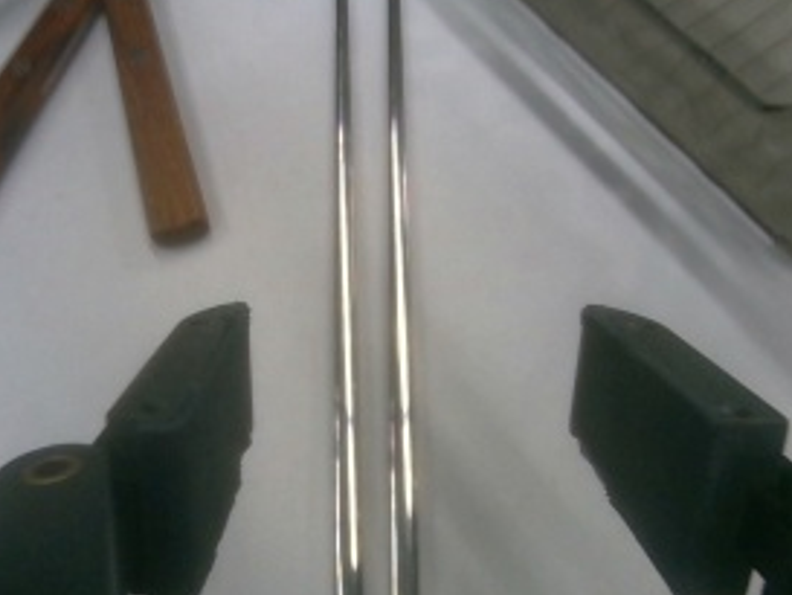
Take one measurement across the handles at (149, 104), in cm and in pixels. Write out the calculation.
True size ≈ 1.4 cm
Edge pixels: (125, 111), (173, 99)
Apparent size = √((173 − 125)² + (111 − 99)²) = 49 px
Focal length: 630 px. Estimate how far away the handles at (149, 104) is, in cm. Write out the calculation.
Distance from the camera = focal length × true size ÷ apparent size = 630 × 1.4 ÷ 49 = 18.0 cm
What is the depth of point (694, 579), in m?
0.072
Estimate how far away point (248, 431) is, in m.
0.103
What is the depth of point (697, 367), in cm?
7.9
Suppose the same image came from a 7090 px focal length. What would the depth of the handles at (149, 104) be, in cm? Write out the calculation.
Distance from the camera = focal length × true size ÷ apparent size = 7090 × 1.4 ÷ 49 = 202.6 cm
